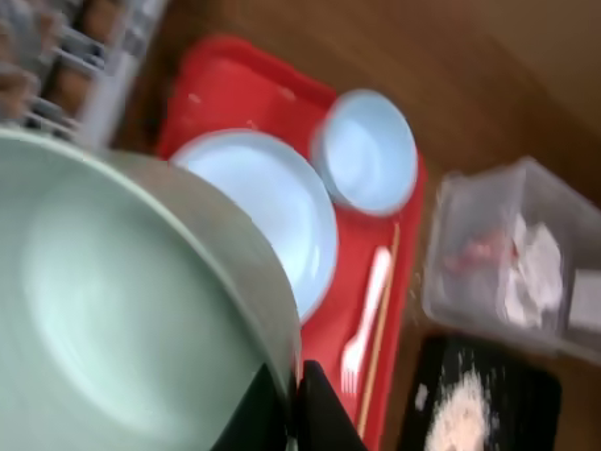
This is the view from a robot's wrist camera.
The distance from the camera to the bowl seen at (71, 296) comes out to one hundred thirty-six millimetres.
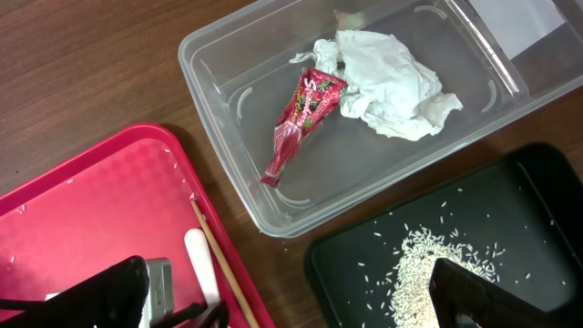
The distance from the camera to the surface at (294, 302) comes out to three hundred two millimetres.
